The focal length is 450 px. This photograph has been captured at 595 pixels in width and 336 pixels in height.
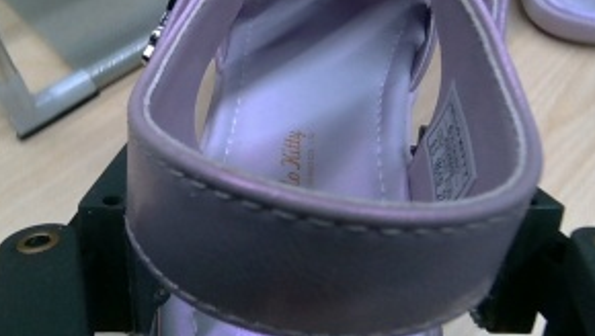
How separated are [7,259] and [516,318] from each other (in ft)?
0.27

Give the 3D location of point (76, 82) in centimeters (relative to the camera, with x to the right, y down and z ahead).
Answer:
(-9.2, -3.5, 17.7)

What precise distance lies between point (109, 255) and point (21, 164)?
12.0cm

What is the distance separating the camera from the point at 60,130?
0.573 feet

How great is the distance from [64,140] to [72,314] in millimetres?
141

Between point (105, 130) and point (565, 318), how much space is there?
163mm

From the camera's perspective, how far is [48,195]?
0.16 m

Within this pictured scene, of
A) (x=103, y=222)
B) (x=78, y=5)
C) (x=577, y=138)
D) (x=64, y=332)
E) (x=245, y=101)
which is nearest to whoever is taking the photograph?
(x=64, y=332)

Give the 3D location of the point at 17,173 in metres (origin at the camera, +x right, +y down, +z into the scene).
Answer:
(-0.107, 0.002, 0.162)

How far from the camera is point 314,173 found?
106mm

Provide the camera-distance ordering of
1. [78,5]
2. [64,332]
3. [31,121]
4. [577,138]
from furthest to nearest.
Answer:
[78,5], [577,138], [31,121], [64,332]

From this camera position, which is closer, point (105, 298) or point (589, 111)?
point (105, 298)

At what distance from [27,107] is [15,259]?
12.7cm

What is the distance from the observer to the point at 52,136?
6.80 inches

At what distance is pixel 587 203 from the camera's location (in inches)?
6.74

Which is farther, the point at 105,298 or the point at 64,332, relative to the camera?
the point at 105,298

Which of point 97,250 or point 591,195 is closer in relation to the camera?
point 97,250

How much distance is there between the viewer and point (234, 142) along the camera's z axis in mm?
114

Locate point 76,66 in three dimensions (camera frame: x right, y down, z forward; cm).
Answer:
(-10.1, -4.6, 19.4)

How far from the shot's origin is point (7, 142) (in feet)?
0.56

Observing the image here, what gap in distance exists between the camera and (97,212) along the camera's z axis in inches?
2.80

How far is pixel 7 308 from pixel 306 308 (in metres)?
0.04

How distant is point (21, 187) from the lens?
15.9cm
